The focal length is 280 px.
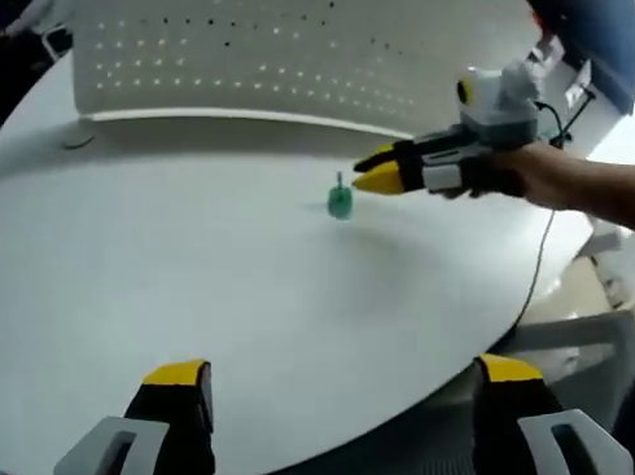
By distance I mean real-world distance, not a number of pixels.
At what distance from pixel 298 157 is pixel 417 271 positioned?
196 millimetres

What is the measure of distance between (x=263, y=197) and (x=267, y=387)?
0.581ft

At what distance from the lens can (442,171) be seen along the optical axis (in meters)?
0.212

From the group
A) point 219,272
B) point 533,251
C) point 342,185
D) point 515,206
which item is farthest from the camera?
point 515,206

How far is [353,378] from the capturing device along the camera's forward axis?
0.193 meters

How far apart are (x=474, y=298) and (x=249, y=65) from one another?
0.397 meters

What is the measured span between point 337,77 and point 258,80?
0.359 ft

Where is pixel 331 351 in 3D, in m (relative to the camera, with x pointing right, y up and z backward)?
(0.009, -0.089, -0.202)

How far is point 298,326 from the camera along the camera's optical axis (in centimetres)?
20.5

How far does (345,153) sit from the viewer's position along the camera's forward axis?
0.373 metres

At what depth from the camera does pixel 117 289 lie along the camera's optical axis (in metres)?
0.166

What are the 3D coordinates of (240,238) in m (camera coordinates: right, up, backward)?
(-0.067, -0.001, -0.234)

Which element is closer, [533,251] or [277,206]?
[277,206]

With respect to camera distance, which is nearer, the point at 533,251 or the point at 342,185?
the point at 342,185

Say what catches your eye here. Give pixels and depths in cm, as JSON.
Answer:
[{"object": "white table", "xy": [180, 293], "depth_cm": 18.7}]

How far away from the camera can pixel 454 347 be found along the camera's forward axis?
0.240 meters

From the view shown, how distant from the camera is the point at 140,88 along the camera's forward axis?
243 mm

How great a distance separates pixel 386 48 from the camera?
0.309m
